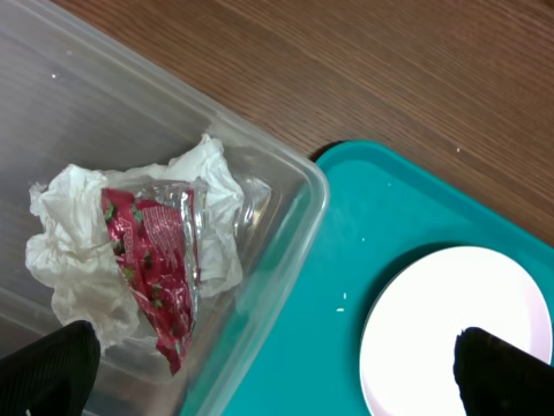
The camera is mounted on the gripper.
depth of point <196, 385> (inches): 11.7
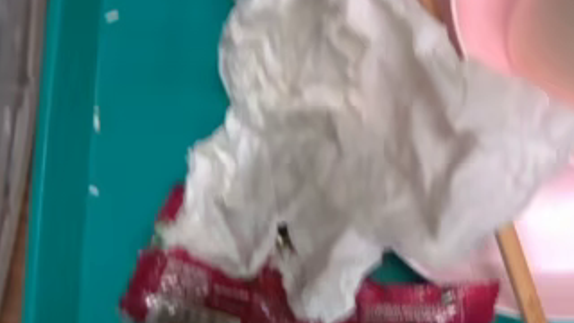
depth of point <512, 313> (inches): 7.9
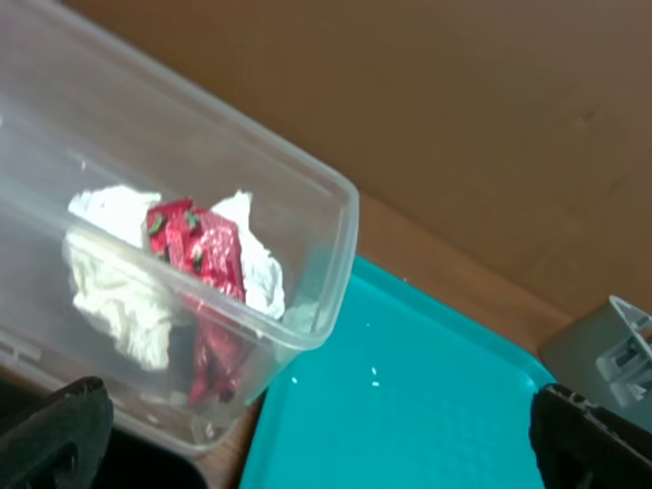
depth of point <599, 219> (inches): 23.6
